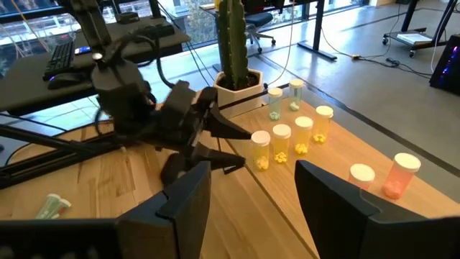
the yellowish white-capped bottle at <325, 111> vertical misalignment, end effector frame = down by 4.9 cm
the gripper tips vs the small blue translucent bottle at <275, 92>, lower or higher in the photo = lower
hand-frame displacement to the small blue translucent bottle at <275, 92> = right by 6.6 cm, down by 3.4 cm and forward by 34.0 cm
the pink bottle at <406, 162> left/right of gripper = right
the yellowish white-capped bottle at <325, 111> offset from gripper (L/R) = right by 13.4 cm
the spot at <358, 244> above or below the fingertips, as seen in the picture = below
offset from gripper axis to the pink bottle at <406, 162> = right by 19.4 cm and down by 7.9 cm
